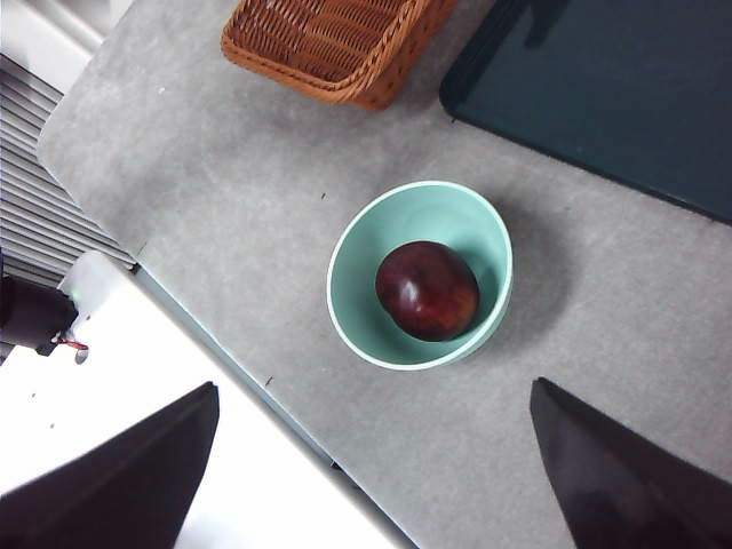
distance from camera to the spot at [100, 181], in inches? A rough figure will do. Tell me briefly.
The spot at [100, 181] has a depth from the camera of 24 inches.

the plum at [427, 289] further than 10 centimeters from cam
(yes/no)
yes

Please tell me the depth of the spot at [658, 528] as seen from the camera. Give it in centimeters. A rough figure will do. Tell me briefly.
In this image, the depth of the spot at [658, 528] is roughly 8 centimeters.

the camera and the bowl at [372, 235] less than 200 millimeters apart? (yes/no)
no

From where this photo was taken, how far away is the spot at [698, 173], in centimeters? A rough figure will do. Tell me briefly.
In this image, the depth of the spot at [698, 173] is roughly 30 centimeters.

